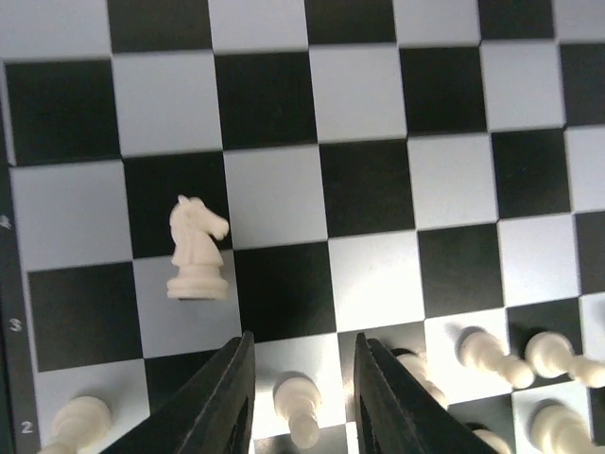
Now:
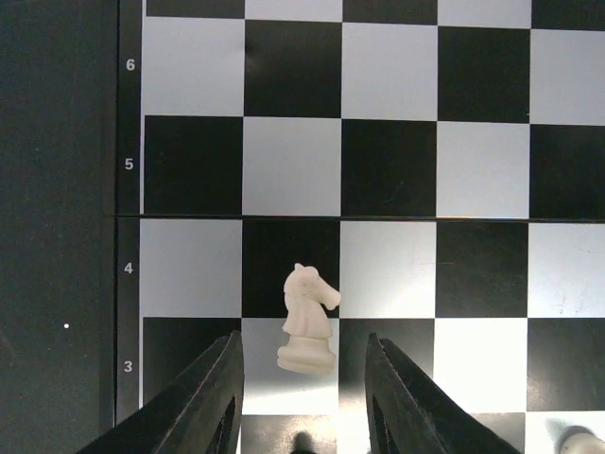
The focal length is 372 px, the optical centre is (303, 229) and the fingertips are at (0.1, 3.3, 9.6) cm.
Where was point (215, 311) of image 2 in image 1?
[104, 257]
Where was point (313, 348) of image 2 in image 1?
[202, 275]
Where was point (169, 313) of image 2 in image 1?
[55, 264]
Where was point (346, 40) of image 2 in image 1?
out of view
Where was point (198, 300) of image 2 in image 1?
[84, 248]
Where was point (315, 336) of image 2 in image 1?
[203, 263]
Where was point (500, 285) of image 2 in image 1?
[387, 201]
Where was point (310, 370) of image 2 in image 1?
[200, 294]
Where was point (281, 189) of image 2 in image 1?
[159, 126]
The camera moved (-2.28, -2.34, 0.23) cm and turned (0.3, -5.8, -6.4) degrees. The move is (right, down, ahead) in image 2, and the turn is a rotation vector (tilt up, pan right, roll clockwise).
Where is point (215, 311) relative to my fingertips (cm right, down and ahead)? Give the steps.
Match in image 1: (104, 257)
Lens distortion: small
Without the rotation = (104, 257) rotated by (-0.3, 5.8, 6.4) degrees = (148, 238)
Shift in y = 238 − 311 = -73 px
Pixels from centre = 238 − 229 = 9 px
Depth = (focal length × move down − pixels from centre × move ahead) ÷ shift = (372 × (-2.34) − 9 × 0.23) ÷ (-73) = (-870.48 − 2.07) ÷ (-73) = -872.55 ÷ (-73) = 12.0 cm
Right of the camera = (x − centre x) × depth ÷ focal length = (215 − 303) × 12.0 ÷ 372 = -2.8 cm
Down from the camera = (y − centre y) × depth ÷ focal length = (311 − 229) × 12.0 ÷ 372 = 2.6 cm
From the fingertips = (right, down, depth) − fingertips = (-2.8, 2.6, 12.0) − (0.1, 3.3, 9.6) = (-2.9, -0.7, 2.4) cm
Between the fingers? no
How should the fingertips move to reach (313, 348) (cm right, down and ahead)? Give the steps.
Match in image 1: (202, 275)
Lens distortion: small
Without the rotation = (202, 275) rotated by (-0.3, 5.8, 6.4) degrees = (237, 267)
Shift in y = 267 − 348 = -81 px
Pixels from centre = 267 − 229 = 38 px
Depth = (focal length × move down − pixels from centre × move ahead) ÷ shift = (372 × (-2.34) − 38 × 0.23) ÷ (-81) = (-870.48 − 8.74) ÷ (-81) = -879.22 ÷ (-81) = 10.9 cm
Right of the camera = (x − centre x) × depth ÷ focal length = (313 − 303) × 10.9 ÷ 372 = 0.3 cm
Down from the camera = (y − centre y) × depth ÷ focal length = (348 − 229) × 10.9 ÷ 372 = 3.5 cm
From the fingertips = (right, down, depth) − fingertips = (0.3, 3.5, 10.9) − (0.1, 3.3, 9.6) = (0.2, 0.2, 1.3) cm
Between the fingers? maybe
